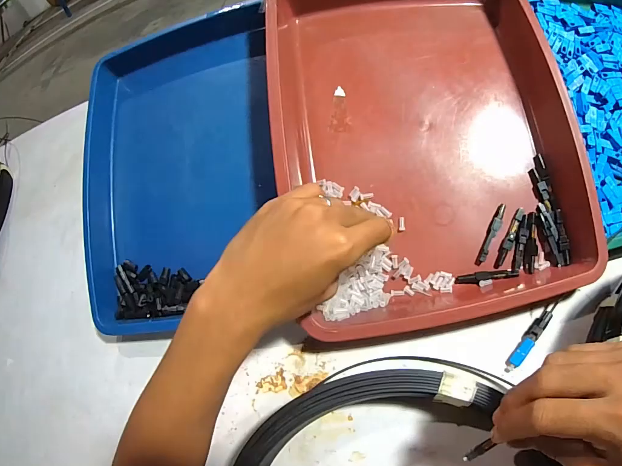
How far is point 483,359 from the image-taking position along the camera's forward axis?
0.272 m

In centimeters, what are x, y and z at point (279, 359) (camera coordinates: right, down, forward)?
(-3.0, 10.9, 31.1)

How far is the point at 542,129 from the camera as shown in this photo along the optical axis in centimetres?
29.4

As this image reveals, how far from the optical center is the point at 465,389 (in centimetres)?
22.4

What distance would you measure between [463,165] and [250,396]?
0.284 metres

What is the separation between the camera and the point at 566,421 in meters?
0.127

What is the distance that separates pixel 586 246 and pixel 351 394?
23.5 centimetres

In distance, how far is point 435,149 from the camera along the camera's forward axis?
325 millimetres

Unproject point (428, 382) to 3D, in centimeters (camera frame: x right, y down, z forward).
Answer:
(7.9, 10.6, 23.7)

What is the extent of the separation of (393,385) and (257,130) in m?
0.260

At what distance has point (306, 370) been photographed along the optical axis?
0.302 metres

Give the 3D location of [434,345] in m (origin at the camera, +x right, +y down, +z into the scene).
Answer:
(0.100, 0.096, 0.290)

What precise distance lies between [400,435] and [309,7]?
0.422 metres

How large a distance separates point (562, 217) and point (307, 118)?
0.259 m

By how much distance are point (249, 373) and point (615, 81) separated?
0.485 meters

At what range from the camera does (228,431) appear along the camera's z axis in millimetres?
289

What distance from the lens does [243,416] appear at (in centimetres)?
29.4

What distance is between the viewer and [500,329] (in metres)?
0.281
